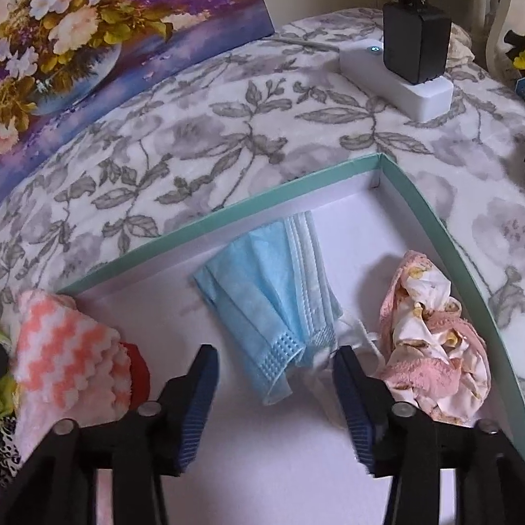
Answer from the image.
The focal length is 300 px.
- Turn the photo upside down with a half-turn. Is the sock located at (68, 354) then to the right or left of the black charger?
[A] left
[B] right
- [B] right
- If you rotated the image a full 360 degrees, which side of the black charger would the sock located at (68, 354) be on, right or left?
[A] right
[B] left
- [B] left
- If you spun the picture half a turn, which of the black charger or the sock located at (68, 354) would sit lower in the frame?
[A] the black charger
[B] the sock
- [A] the black charger
